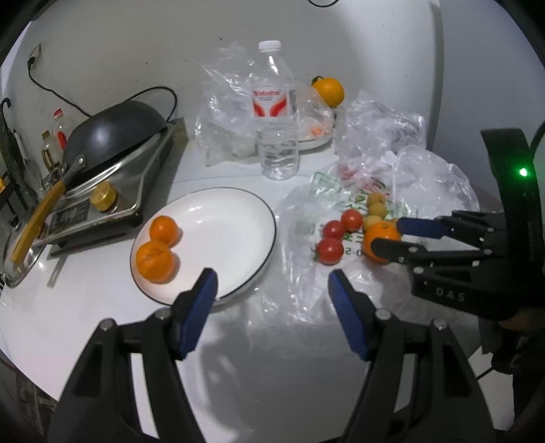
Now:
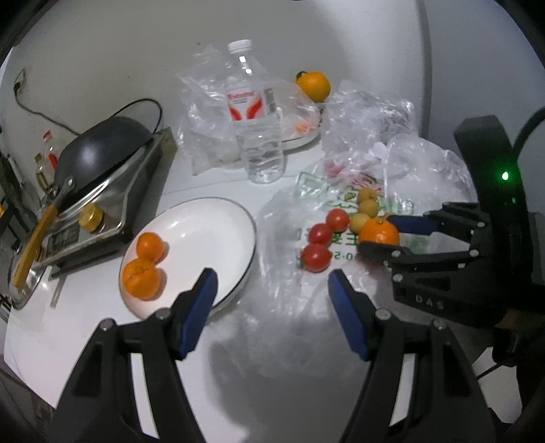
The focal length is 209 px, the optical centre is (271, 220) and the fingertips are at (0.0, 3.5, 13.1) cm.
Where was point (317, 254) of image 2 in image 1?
[332, 248]
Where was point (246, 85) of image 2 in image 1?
[268, 84]
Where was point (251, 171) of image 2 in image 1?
[267, 167]
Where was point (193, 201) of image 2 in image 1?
[210, 190]
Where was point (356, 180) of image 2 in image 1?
[367, 184]
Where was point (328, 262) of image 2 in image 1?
[341, 257]
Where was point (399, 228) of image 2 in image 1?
[406, 230]
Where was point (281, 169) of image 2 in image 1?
[296, 168]
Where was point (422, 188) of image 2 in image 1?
[427, 197]
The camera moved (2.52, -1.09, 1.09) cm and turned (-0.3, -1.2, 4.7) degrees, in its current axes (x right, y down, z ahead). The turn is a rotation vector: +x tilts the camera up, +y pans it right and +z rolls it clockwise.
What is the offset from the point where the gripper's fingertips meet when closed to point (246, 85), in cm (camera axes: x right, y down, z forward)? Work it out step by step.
Match in image 1: (268, 84)
Lens distortion: too large to triangulate
Estimated depth ≈ 22.9 cm
Right of the camera ≈ -3.2 cm
Down from the camera ≈ -17.6 cm
Offset = (right, down, depth) − fingertips = (-3.2, -17.6, 22.9) − (0.0, 3.5, 13.1) = (-3.2, -21.1, 9.8) cm
Between the fingers? no
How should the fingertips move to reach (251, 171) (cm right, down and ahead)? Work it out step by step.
Match in image 1: (267, 167)
Lens distortion: small
Without the rotation = (267, 167) rotated by (0.3, 1.2, -4.7) degrees = (267, 166)
Parallax in x = 267 − 251 = 16 px
Pixels from centre = 267 − 271 = -4 px
Depth = (focal length × move right − pixels from centre × move ahead) ÷ parallax = (209 × 2.52 − (-4) × 1.09) ÷ 16 = (526.68 − (-4.36)) ÷ 16 = 531.04 ÷ 16 = 33.2 cm
Right of the camera = (x − centre x) × depth ÷ focal length = (251 − 271) × 33.2 ÷ 209 = -3.2 cm
Down from the camera = (y − centre y) × depth ÷ focal length = (171 − 220) × 33.2 ÷ 209 = -7.8 cm
Offset = (right, down, depth) − fingertips = (-3.2, -7.8, 33.2) − (0.0, 3.5, 13.1) = (-3.2, -11.3, 20.1) cm
Between the fingers? no
